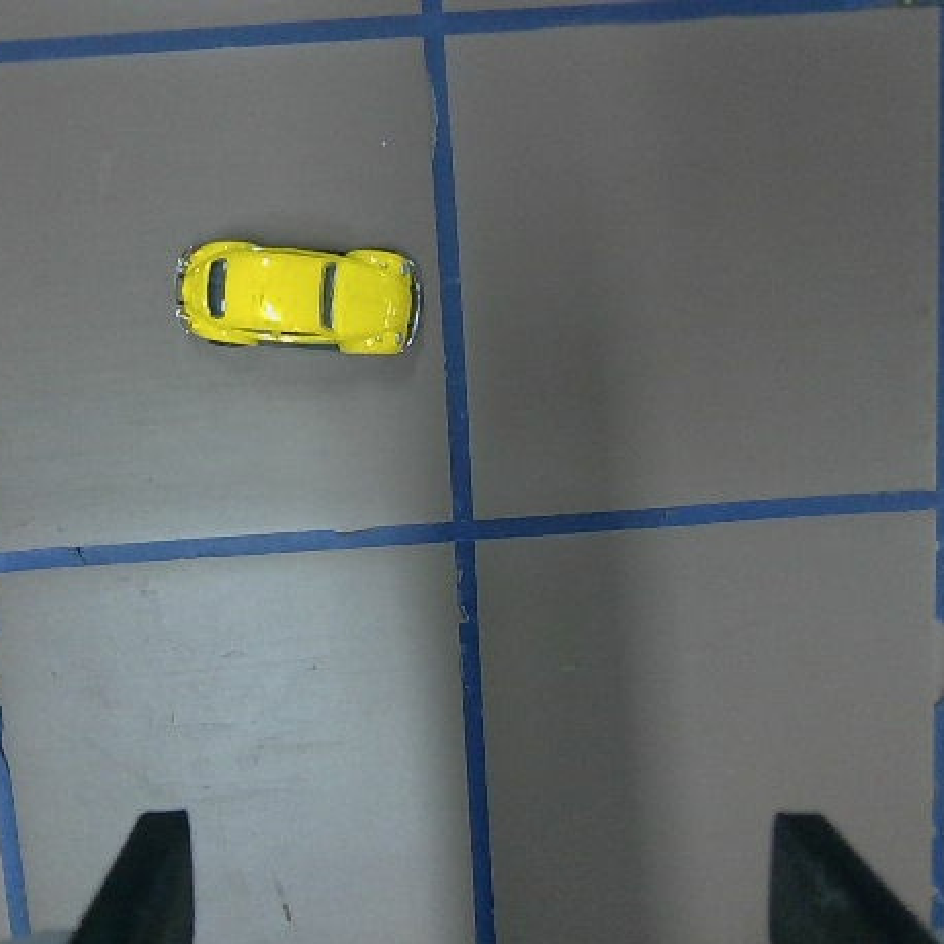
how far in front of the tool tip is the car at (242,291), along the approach 28.0 centimeters
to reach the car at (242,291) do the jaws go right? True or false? False
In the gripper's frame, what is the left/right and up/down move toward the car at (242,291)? Left: 8.4 centimeters, up: 12.0 centimeters
